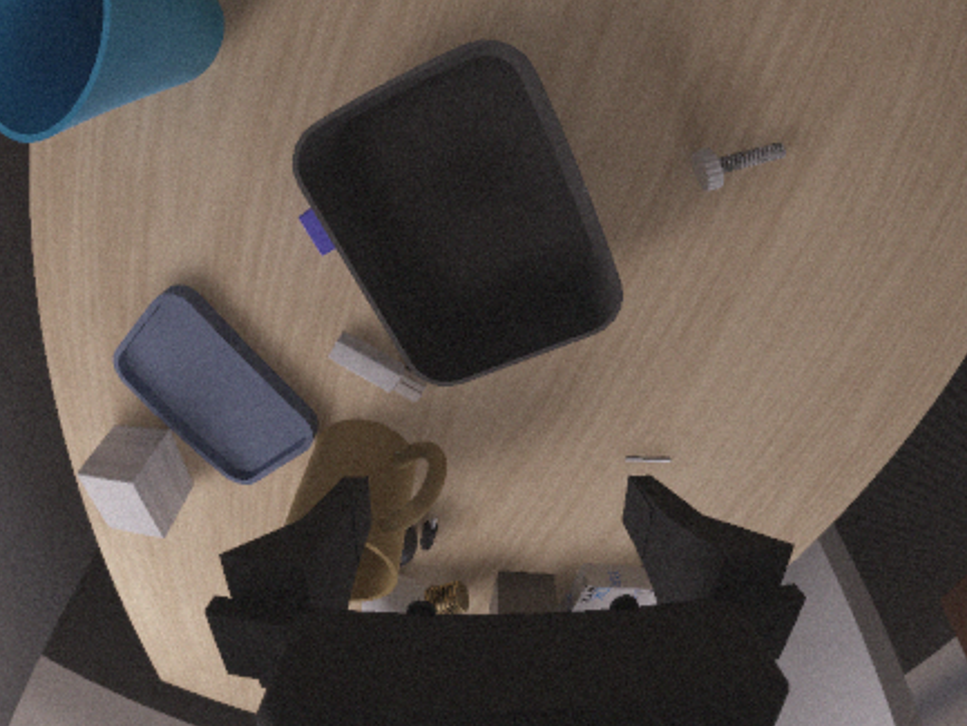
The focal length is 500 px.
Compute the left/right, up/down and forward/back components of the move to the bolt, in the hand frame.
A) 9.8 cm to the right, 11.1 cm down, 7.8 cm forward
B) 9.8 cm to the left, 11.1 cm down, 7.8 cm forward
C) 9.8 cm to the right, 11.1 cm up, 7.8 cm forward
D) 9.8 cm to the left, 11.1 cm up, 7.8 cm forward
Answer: C
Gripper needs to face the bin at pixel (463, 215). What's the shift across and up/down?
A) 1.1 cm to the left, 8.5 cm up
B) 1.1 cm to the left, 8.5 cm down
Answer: A
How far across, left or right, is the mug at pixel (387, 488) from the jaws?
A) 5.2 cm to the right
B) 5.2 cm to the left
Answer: B
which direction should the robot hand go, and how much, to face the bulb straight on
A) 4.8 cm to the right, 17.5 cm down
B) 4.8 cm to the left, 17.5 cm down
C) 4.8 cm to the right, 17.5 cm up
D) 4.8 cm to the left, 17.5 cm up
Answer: B
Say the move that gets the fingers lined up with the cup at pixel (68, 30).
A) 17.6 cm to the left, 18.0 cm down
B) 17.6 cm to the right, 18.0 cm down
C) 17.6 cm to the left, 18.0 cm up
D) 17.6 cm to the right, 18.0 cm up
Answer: C
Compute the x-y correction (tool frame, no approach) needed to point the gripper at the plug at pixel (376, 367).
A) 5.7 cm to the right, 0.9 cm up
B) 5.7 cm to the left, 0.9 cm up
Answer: B
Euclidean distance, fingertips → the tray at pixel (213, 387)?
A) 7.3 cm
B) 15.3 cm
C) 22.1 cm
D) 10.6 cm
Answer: C
